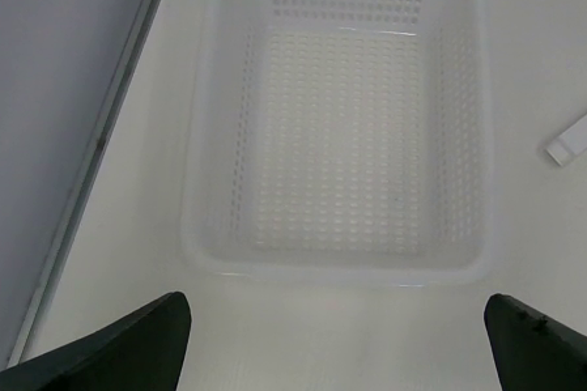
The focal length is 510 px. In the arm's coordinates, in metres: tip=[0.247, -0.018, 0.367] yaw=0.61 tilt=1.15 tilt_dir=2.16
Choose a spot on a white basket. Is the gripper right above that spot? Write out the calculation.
White basket: at (209, 158)
Where the gripper would land: (323, 363)
Error right in the image ≈ -0.106 m
Error up in the image ≈ 0.171 m
Image right, in the arm's axes = (cos(yaw), sin(yaw)) = (cos(0.61), sin(0.61)) = (0.820, 0.573)
Image up, in the arm's axes = (-sin(yaw), cos(yaw)) = (-0.573, 0.820)
Move = error right × image right + error up × image up = -0.106 × (0.820, 0.573) + 0.171 × (-0.573, 0.820) = (-0.185, 0.079) m
Target = tip + move = (0.247, -0.018) + (-0.185, 0.079) = (0.062, 0.061) m
Length of the move = √((-0.185)² + 0.079²) = 0.201 m
Lined up (within 0.02 m)? 0.201 ≥ 0.02, so no
